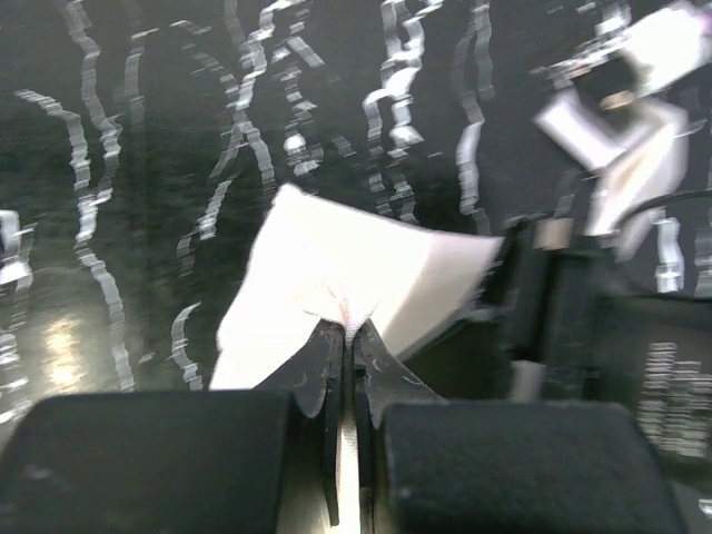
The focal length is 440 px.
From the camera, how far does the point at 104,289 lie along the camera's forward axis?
0.187 metres

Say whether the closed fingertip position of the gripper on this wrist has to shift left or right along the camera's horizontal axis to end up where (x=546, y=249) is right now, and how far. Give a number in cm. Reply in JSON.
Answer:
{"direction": "right", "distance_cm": 6.5}

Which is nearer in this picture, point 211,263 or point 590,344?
point 590,344

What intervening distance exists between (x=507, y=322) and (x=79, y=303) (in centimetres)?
17.5

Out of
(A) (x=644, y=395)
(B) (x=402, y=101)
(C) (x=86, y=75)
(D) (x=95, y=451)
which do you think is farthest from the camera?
(B) (x=402, y=101)

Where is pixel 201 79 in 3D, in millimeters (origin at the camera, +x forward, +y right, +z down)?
(197, -71, -88)

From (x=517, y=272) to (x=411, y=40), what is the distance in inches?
5.68

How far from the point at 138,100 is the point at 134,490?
0.201 m

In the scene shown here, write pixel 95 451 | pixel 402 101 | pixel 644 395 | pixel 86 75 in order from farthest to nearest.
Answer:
1. pixel 402 101
2. pixel 86 75
3. pixel 644 395
4. pixel 95 451

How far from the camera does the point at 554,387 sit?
129 millimetres

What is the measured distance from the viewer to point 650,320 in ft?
0.412

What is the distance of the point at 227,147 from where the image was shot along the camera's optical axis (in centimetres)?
20.0

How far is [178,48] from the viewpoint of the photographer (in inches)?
7.63

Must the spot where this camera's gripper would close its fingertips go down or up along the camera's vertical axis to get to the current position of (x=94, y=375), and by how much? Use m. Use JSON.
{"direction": "down", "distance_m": 0.026}

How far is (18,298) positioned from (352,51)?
0.188 metres

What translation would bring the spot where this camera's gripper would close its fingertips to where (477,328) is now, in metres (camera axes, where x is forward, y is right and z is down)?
(0.020, 0.049, 0.003)

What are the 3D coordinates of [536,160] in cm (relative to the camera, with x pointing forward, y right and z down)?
(24.6, 10.2, -6.3)

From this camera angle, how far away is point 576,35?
0.829ft

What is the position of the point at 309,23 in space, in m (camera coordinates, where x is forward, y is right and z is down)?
(0.210, -0.023, -0.121)

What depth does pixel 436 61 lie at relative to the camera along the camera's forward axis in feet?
0.749

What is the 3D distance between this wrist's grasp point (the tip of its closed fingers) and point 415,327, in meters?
0.070

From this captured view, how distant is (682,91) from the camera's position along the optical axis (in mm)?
276

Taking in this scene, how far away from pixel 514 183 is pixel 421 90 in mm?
73

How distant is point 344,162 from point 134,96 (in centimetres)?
9.8

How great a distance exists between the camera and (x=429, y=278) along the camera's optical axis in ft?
0.708

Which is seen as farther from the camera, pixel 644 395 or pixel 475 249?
pixel 475 249

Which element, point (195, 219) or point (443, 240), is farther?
point (443, 240)
